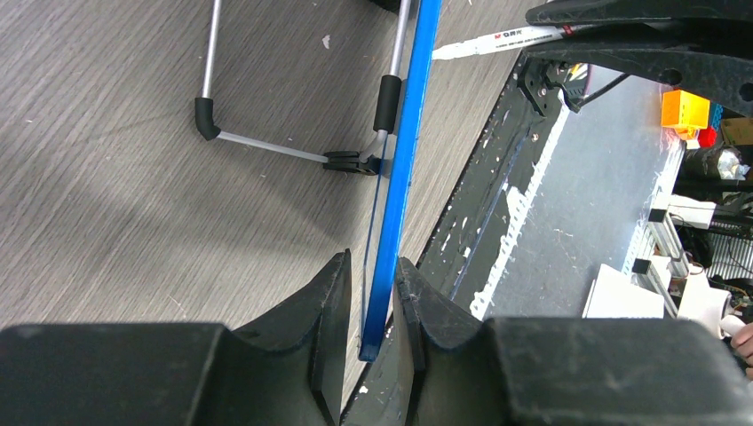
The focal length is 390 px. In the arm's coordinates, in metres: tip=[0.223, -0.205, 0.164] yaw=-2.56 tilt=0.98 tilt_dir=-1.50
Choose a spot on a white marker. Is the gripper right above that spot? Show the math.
White marker: pixel (513, 39)
Going straight down, the gripper lands at: (243, 229)
Gap right in the picture: about 0.109 m
Gap up in the picture: about 0.114 m
Picture right, in the arm's axes = (cos(yaw), sin(yaw)) = (cos(-2.56), sin(-2.56)) = (-0.836, -0.549)
Picture up, in the arm's axes = (-sin(yaw), cos(yaw)) = (0.549, -0.836)
Move = gap right * picture right + gap up * picture up = 0.109 * (-0.836, -0.549) + 0.114 * (0.549, -0.836) = (-0.029, -0.155) m
Goal = tip + move = (0.223, -0.205) + (-0.029, -0.155) = (0.194, -0.360) m
Length of the move = sqrt((-0.029)^2 + (-0.155)^2) = 0.158 m
Lined up (within 0.02 m)? 0.158 >= 0.02, so no
